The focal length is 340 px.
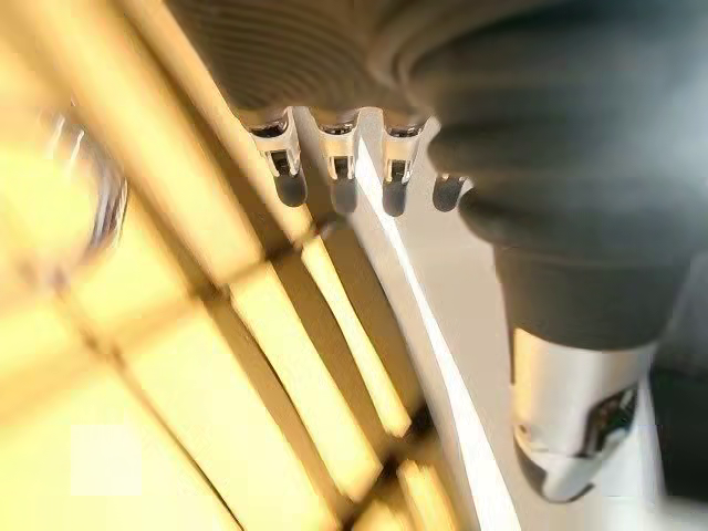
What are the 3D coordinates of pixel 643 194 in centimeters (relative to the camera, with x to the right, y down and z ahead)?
(4.5, -1.4, 5.5)

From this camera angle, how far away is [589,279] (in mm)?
62

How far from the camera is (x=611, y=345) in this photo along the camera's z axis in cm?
6.6

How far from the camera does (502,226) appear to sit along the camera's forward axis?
0.065 meters

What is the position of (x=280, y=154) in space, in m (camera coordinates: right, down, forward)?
(-0.034, -0.055, 0.145)

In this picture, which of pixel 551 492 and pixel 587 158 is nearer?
pixel 587 158

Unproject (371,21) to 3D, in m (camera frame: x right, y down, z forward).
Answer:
(0.002, -0.045, 0.059)

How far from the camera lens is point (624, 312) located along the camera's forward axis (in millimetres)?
63

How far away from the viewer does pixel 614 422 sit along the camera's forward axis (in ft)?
0.241

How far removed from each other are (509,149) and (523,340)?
41mm

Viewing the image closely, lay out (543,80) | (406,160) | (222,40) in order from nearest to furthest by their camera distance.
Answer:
(543,80), (222,40), (406,160)

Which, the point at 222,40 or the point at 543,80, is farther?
the point at 222,40

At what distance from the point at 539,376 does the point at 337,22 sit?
3.19 inches

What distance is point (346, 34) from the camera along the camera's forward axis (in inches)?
2.49

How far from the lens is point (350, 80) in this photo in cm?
7.3

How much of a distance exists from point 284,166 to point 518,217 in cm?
11.6

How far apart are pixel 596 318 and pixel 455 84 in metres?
0.049

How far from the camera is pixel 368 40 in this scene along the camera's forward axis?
2.43 inches

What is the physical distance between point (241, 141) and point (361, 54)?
0.740 m

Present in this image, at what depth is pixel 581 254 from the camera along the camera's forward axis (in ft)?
0.198

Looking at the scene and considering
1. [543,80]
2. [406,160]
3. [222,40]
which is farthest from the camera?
[406,160]

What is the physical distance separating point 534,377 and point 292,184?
125 mm
